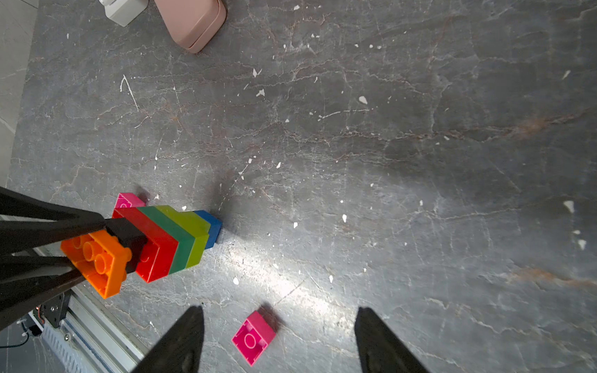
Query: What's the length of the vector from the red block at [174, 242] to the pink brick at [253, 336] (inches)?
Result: around 4.7 in
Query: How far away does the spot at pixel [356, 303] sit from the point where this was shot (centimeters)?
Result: around 22.1 cm
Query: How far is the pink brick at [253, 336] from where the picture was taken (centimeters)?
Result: around 23.2 cm
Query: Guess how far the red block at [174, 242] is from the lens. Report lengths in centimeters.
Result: around 19.4 cm
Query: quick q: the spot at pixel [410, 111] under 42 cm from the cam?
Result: yes
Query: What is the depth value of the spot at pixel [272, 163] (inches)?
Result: around 10.0 in
